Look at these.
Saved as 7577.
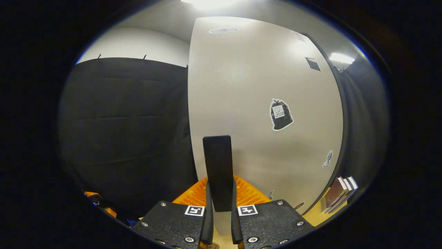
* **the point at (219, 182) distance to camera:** 0.12 metres
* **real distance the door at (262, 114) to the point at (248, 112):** 0.02 metres
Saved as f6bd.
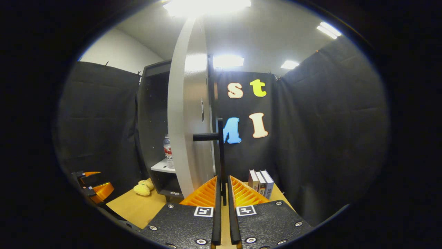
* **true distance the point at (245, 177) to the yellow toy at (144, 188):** 1.01 metres
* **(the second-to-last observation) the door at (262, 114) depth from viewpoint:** 0.14 metres
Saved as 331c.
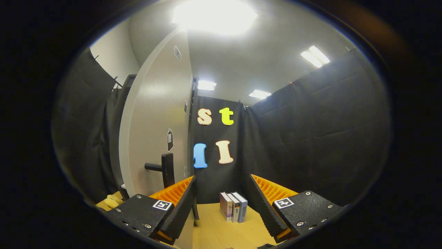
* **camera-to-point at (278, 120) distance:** 0.95 metres
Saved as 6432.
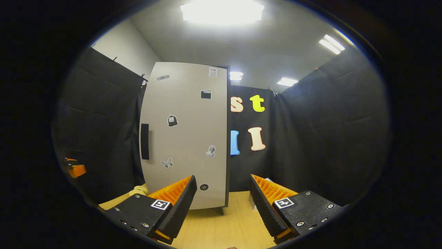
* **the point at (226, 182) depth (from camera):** 0.42 metres
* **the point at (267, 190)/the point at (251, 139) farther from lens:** the point at (251, 139)
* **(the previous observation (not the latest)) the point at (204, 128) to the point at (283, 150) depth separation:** 0.44 metres
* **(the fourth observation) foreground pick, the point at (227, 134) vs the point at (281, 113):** the point at (227, 134)
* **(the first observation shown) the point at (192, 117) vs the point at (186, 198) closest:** the point at (186, 198)
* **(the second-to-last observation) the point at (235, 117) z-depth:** 1.49 metres
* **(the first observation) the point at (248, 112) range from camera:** 0.15 metres
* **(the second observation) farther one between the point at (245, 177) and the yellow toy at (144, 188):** the point at (245, 177)
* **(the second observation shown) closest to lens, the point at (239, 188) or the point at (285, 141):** the point at (239, 188)
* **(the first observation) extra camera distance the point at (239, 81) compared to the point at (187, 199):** 0.07 metres
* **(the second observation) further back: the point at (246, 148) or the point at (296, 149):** the point at (246, 148)
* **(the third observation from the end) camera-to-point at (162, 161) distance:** 0.59 metres
